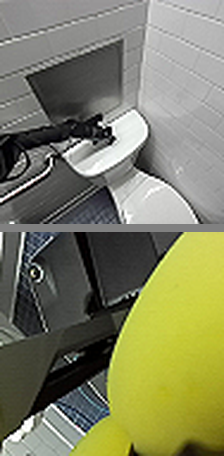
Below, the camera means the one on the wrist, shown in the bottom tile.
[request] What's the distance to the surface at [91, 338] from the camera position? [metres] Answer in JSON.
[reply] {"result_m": 0.27}
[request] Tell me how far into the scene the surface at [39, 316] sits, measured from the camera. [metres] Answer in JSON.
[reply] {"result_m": 1.14}
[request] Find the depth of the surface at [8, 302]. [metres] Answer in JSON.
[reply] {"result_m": 1.18}
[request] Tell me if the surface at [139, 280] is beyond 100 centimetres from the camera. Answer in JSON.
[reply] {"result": false}
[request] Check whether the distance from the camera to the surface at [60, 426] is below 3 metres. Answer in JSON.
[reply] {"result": true}
